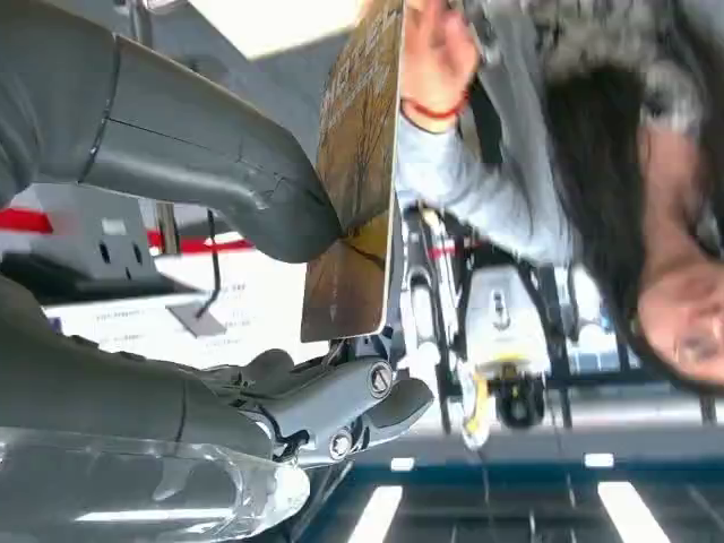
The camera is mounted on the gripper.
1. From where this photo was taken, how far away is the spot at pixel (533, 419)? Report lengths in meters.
1.921
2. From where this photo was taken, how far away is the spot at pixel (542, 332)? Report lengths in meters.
1.778
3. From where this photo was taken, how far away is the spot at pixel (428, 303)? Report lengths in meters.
1.948
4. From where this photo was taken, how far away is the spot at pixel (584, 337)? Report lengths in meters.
1.799
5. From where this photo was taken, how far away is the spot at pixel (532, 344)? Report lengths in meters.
1.782
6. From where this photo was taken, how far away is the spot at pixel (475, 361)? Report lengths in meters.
1.835
